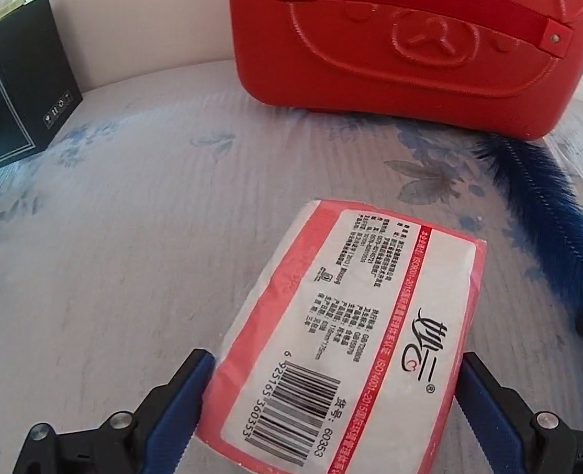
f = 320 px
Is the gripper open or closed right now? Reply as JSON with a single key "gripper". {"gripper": "open"}
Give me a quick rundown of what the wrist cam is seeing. A white packet with red edges, a barcode and printed Chinese text lies on a pale cloth with a faded blue floral pattern, with dark gripper fingers on either side of it. Behind it are a glossy red case-like object, a fuzzy dark blue strip on the right and a dark box at the far left.
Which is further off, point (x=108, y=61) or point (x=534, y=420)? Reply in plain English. Of the two, point (x=108, y=61) and point (x=534, y=420), the farther is point (x=108, y=61).
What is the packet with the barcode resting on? The packet is on a pale cloth with a floral pattern.
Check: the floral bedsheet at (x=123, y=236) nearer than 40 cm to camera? yes
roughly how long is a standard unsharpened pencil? About 19 cm
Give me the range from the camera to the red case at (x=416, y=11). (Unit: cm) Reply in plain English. The camera is separated from the red case at (x=416, y=11) by 17.1 cm.
